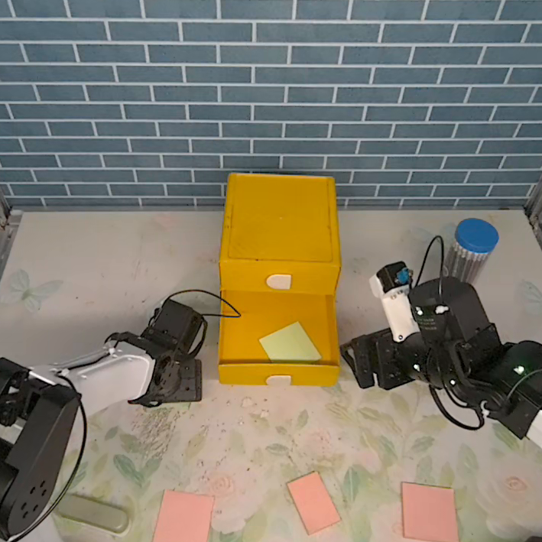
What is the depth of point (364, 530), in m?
0.83
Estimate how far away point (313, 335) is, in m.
0.94
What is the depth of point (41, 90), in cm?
105.0
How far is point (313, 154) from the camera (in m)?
1.16
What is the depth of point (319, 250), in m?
0.88
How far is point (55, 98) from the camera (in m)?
1.06
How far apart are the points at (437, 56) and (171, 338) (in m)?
0.68
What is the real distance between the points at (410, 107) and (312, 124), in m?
0.19
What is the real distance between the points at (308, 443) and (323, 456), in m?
0.03
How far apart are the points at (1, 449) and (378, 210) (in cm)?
97.3
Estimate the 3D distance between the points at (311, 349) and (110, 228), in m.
0.54
